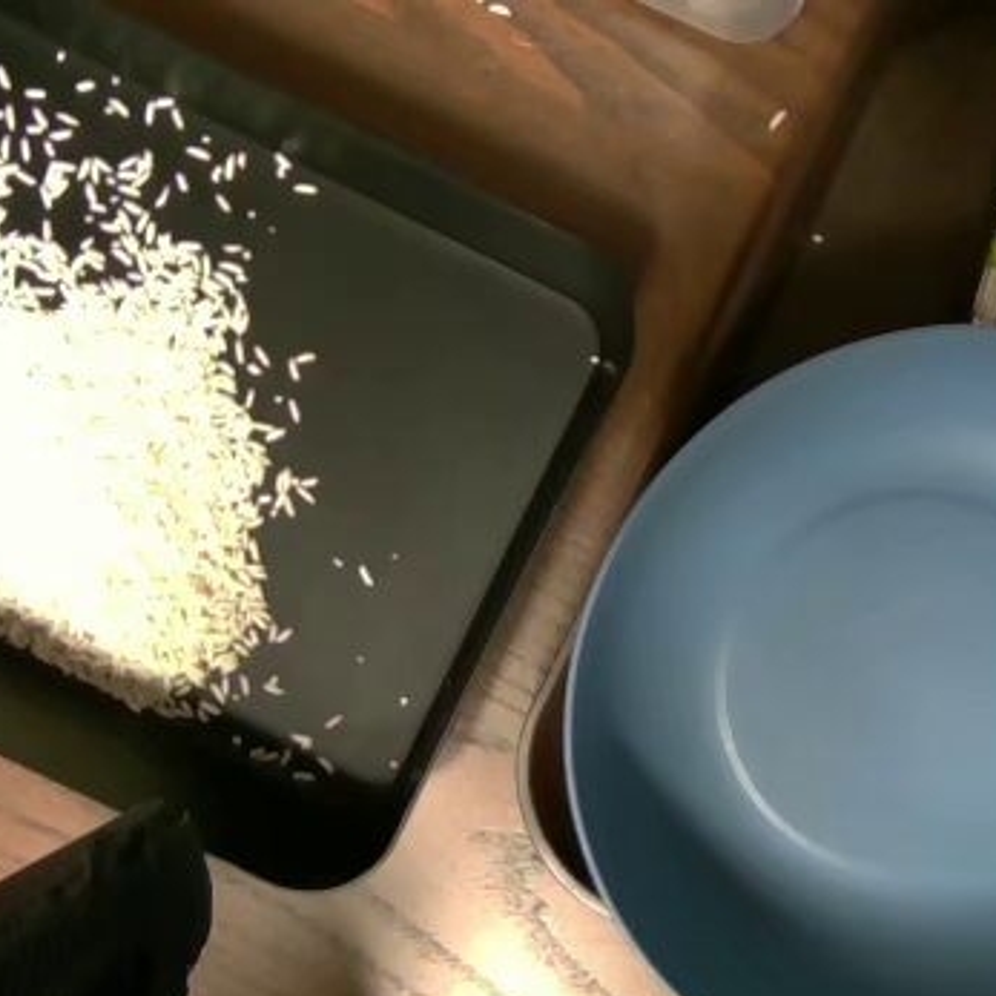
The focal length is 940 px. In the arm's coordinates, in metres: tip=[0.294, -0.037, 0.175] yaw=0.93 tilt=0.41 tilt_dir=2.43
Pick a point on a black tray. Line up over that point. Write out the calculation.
Black tray: at (454, 305)
Spot straight below the gripper: (610, 627)
Gap right in the image: about -0.045 m
Gap up in the image: about 0.087 m
Image right, in the arm's axes = (cos(yaw), sin(yaw)) = (cos(0.93), sin(0.93)) = (0.598, 0.802)
Image up, in the arm's axes = (-sin(yaw), cos(yaw)) = (-0.802, 0.598)
Move = gap right * image right + gap up * image up = -0.045 * (0.598, 0.802) + 0.087 * (-0.802, 0.598) = (-0.097, 0.016) m
Target = tip + move = (0.294, -0.037) + (-0.097, 0.016) = (0.197, -0.021) m
Distance to move = sqrt((-0.097)^2 + 0.016^2) = 0.098 m
Already lined up (within 0.02 m)? 0.098 >= 0.02, so no
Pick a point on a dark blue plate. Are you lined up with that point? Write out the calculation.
Dark blue plate: at (971, 607)
Spot straight below the gripper: (610, 627)
Gap right in the image: about 0.107 m
Gap up in the image: about 0.000 m
Image right, in the arm's axes = (cos(yaw), sin(yaw)) = (cos(0.93), sin(0.93)) = (0.598, 0.802)
Image up, in the arm's axes = (-sin(yaw), cos(yaw)) = (-0.802, 0.598)
Move = gap right * image right + gap up * image up = 0.107 * (0.598, 0.802) + 0.000 * (-0.802, 0.598) = (0.064, 0.086) m
Target = tip + move = (0.294, -0.037) + (0.064, 0.086) = (0.358, 0.049) m
Distance to move = sqrt(0.064^2 + 0.086^2) = 0.107 m
Lined up (within 0.02 m)? 0.107 >= 0.02, so no
